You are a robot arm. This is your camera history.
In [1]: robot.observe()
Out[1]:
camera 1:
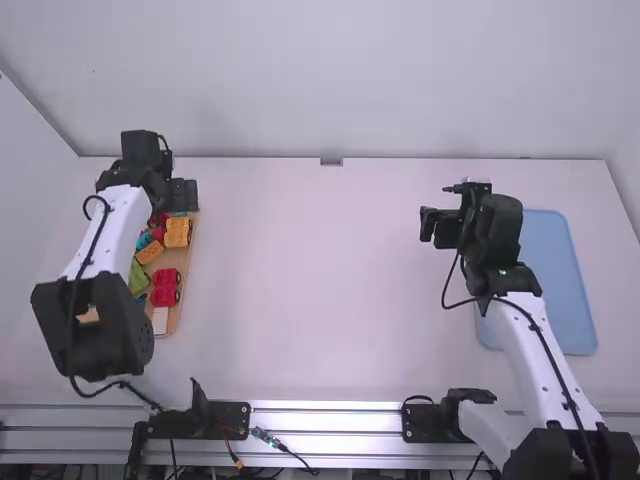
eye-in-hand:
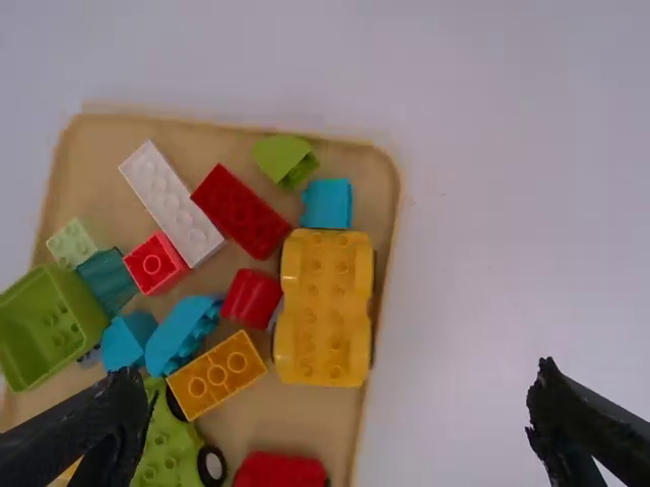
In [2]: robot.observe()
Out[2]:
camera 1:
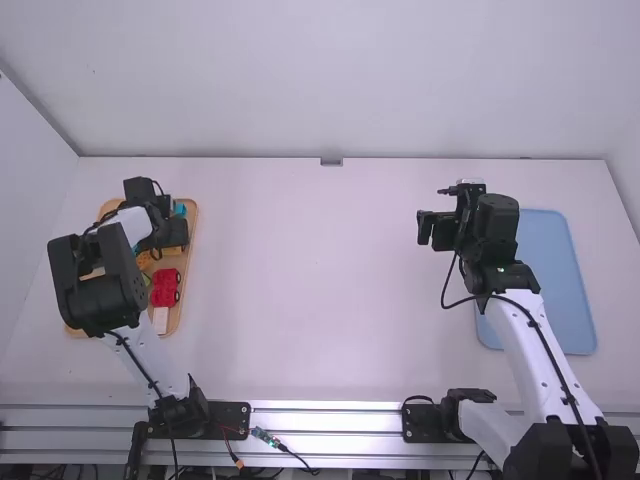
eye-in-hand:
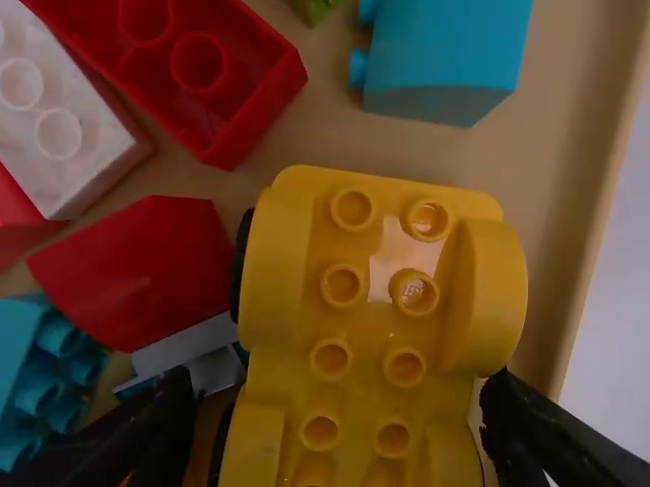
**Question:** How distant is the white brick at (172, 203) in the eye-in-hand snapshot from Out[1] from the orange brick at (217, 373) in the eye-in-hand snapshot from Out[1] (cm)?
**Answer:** It's about 12.6 centimeters.

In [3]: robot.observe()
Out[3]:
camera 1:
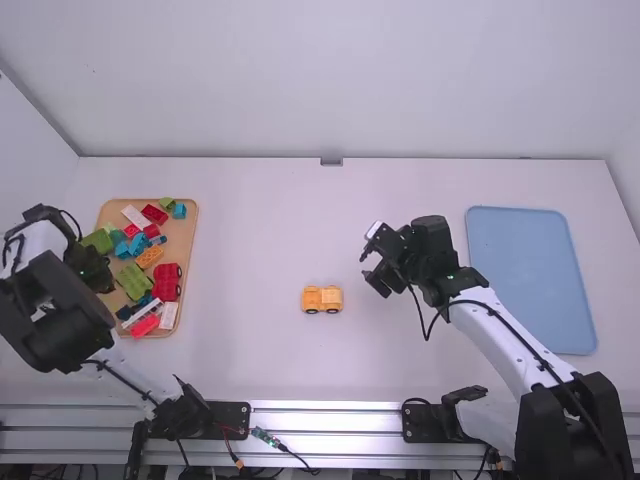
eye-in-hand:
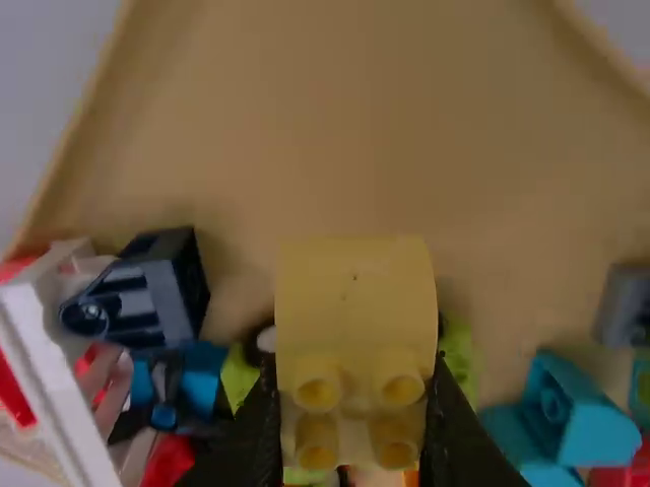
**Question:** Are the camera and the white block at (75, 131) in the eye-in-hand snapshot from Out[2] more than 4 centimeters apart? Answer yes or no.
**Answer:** Yes

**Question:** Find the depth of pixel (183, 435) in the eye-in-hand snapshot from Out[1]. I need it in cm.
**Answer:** 26.3 centimeters, roughly.

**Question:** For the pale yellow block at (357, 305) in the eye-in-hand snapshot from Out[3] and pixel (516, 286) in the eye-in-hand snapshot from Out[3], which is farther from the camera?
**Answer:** Pixel (516, 286) in the eye-in-hand snapshot from Out[3], I'd say.

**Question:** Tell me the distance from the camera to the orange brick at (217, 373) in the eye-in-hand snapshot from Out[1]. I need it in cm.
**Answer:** The camera is 26.2 centimeters from the orange brick at (217, 373) in the eye-in-hand snapshot from Out[1].

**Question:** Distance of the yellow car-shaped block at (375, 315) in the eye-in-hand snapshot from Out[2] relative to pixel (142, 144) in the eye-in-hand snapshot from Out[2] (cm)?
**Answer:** Estimated: 7.3 centimeters.

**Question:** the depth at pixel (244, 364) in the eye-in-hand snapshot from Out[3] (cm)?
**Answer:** Somewhere near 15.7 centimeters.

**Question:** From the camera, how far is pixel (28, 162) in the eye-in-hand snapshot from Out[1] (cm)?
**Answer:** It's about 33.0 centimeters away.

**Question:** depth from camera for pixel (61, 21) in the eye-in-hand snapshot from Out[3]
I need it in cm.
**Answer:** 12.0 centimeters.

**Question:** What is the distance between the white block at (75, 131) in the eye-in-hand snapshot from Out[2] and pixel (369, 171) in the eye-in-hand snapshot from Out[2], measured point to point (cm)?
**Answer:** roughly 7.4 centimeters

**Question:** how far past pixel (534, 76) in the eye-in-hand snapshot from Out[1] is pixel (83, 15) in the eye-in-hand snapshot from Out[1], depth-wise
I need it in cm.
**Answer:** Pixel (83, 15) in the eye-in-hand snapshot from Out[1] sits 6.4 centimeters further back.

